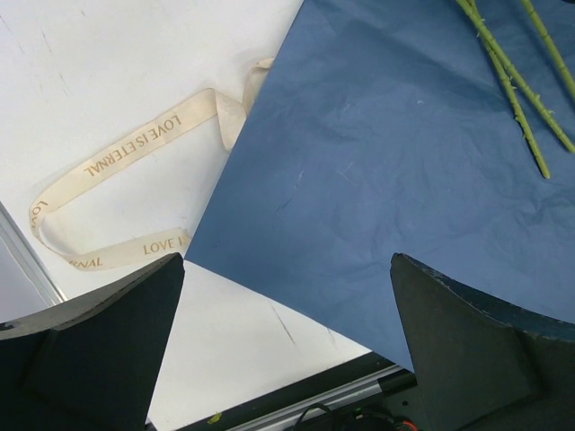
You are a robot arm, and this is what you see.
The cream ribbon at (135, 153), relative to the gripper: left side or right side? left
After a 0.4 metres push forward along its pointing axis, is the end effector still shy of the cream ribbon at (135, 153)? no
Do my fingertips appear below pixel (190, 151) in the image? yes
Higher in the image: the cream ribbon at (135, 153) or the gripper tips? the cream ribbon at (135, 153)
